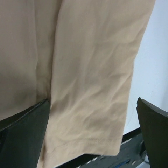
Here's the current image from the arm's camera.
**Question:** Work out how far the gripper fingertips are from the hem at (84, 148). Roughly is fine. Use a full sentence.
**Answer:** The separation between the fingertips and the hem at (84, 148) measures 9 cm.

